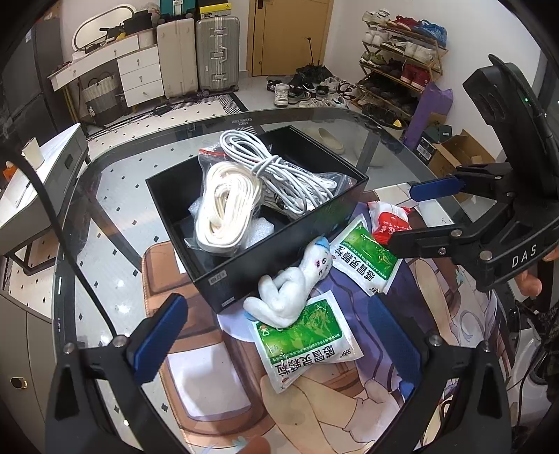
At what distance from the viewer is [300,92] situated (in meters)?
1.379

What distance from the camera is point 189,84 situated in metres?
1.332

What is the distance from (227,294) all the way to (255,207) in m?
0.080

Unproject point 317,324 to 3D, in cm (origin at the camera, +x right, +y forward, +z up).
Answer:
(3.4, 17.0, -8.0)

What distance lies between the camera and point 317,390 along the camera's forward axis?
0.459ft

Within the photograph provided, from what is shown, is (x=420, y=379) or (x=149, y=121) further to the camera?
(x=149, y=121)

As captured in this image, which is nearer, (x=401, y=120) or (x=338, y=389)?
(x=338, y=389)

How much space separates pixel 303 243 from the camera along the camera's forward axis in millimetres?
182

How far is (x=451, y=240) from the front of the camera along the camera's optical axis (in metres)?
0.090

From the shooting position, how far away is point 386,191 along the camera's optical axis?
289 millimetres

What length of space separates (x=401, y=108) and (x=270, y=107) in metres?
0.965

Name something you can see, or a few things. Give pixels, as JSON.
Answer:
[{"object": "glass table", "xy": [115, 217]}]

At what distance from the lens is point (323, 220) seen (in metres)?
0.177

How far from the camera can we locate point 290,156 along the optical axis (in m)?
0.255

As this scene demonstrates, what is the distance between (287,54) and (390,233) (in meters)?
2.429

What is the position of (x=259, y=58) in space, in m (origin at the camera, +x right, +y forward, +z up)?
(-0.191, 1.693, 1.808)

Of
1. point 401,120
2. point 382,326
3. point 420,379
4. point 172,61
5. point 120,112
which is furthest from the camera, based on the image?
point 120,112

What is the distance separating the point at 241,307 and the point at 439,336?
15.5cm
